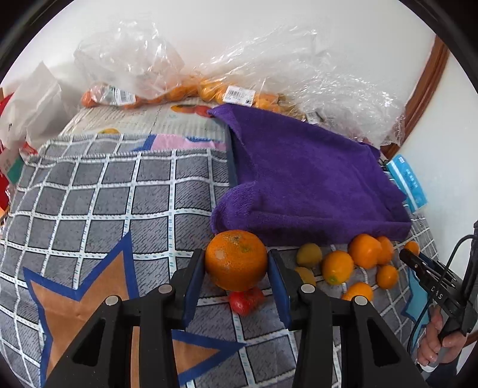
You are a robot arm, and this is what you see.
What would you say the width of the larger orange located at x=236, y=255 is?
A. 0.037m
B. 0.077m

A. 0.037m

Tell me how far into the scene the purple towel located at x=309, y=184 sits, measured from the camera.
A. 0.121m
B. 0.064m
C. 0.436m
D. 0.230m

D. 0.230m

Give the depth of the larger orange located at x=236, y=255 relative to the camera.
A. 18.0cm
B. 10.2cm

B. 10.2cm

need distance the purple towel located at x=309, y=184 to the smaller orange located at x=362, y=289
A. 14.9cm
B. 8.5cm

A. 14.9cm

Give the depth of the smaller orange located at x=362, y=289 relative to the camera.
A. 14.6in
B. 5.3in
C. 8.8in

B. 5.3in

